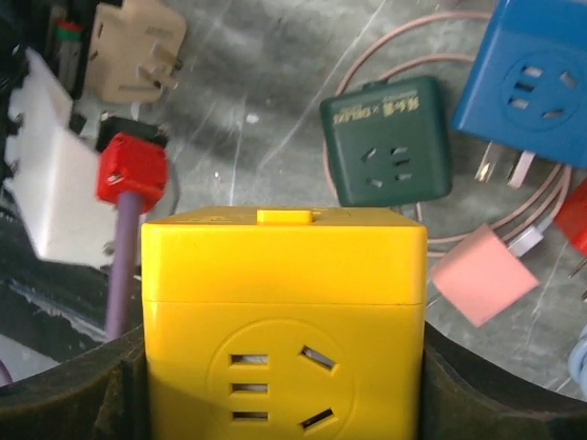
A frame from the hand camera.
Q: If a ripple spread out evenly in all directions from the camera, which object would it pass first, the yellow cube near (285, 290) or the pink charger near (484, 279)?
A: the yellow cube
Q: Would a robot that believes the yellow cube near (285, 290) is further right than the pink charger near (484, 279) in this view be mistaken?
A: yes
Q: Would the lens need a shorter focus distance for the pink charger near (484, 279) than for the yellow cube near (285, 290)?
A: no
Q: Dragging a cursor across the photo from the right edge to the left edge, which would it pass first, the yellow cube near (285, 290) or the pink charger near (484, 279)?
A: the pink charger
